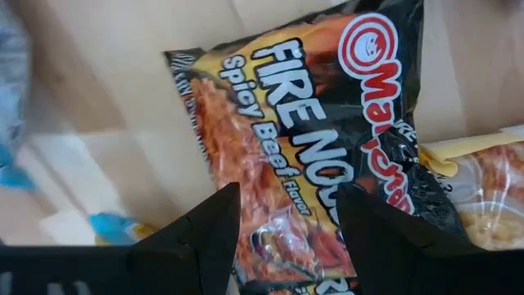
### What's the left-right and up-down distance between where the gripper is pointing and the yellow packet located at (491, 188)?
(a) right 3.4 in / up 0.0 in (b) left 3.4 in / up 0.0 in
(a) right 3.4 in / up 0.0 in

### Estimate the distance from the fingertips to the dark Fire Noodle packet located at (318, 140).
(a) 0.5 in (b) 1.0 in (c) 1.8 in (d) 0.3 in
(b) 1.0 in

